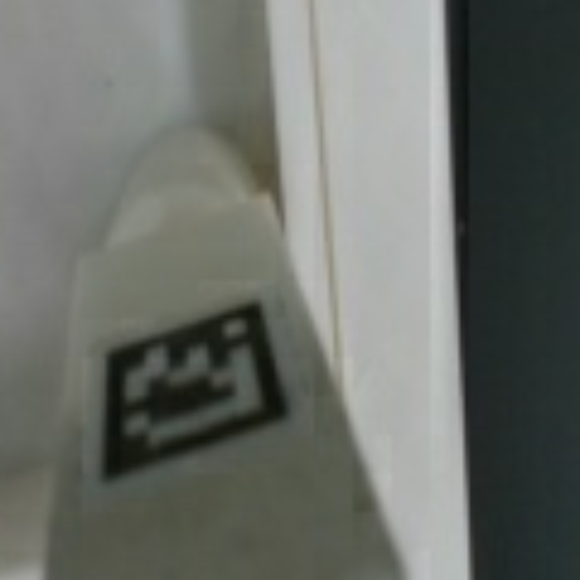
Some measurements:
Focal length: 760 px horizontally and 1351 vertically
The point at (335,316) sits 5.2 inches from the camera.
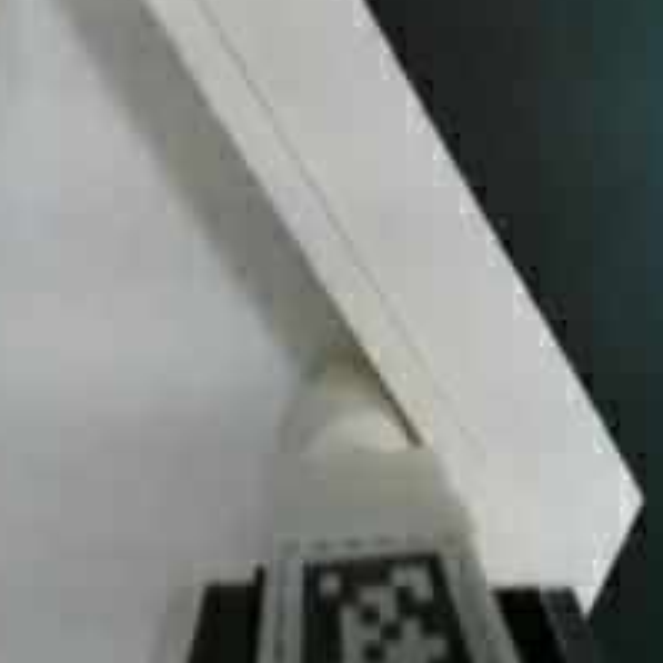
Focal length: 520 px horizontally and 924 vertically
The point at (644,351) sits 5.8 inches from the camera.
